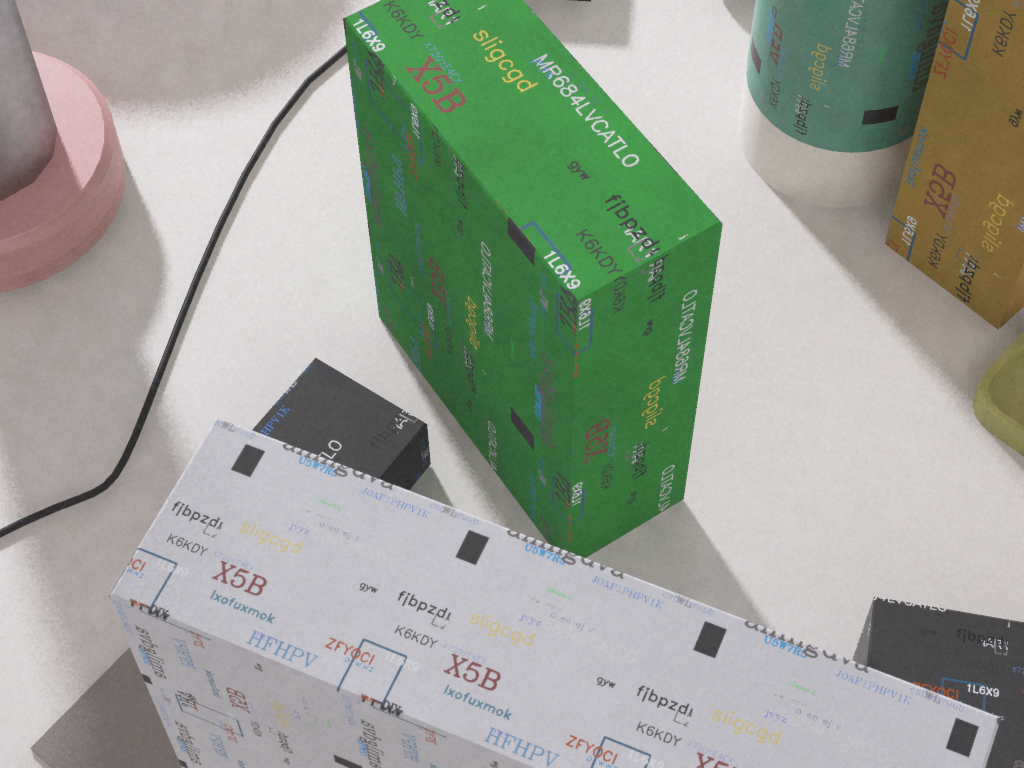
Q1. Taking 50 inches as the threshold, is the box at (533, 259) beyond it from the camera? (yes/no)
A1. no

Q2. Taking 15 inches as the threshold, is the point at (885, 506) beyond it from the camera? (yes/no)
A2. yes

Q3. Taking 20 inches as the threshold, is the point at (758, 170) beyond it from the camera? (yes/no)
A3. yes

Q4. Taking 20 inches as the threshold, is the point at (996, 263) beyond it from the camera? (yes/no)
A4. yes

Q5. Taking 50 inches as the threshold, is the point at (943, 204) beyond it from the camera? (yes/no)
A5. no

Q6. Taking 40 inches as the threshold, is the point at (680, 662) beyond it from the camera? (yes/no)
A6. no

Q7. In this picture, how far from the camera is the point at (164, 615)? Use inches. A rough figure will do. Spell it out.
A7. seventeen inches

